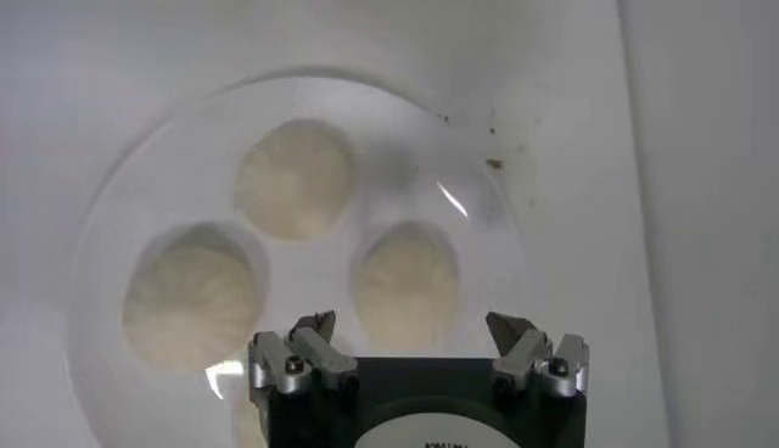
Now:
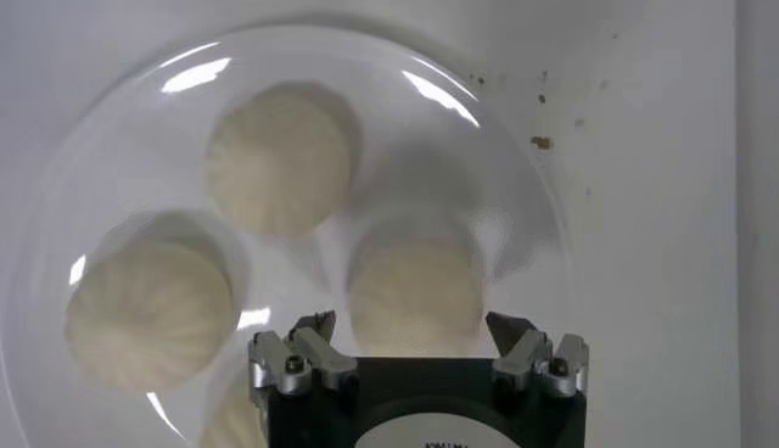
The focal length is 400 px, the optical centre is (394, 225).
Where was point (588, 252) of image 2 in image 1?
[536, 248]
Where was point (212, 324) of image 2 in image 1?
[245, 310]
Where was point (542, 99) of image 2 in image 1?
[492, 131]
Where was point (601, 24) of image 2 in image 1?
[532, 76]
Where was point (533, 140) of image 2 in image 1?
[489, 162]
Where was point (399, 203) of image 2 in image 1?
[388, 213]
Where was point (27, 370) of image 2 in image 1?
[85, 358]
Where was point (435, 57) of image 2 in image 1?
[410, 100]
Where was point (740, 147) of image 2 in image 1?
[640, 165]
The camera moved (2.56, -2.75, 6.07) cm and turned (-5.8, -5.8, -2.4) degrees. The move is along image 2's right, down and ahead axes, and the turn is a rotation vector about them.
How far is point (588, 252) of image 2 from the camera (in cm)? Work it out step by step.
In image 1: (536, 248)
Lens distortion: small
Without the rotation = (536, 248) rotated by (5.8, 5.8, 2.4) degrees = (583, 215)
Shift in y = 215 - 252 = -37 px
Pixels from centre = 215 - 225 = -10 px
Depth = (focal length · move down - pixels from centre · move ahead) / shift = (400 · (-2.75) - (-10) · 6.07) / (-37) = (-1100 - (-60.7)) / (-37) = -1039.3 / (-37) = 28.1 cm
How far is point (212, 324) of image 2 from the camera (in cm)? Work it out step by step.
In image 1: (245, 310)
Lens distortion: small
Without the rotation = (245, 310) rotated by (5.8, 5.8, 2.4) degrees = (289, 261)
Shift in x = 289 - 212 = 77 px
Pixels from centre = 289 - 394 = -105 px
Depth = (focal length · move right - pixels from centre · move ahead) / shift = (400 · 2.56 - (-105) · 6.07) / 77 = (1024 - (-637.35)) / 77 = 1661.35 / 77 = 21.6 cm
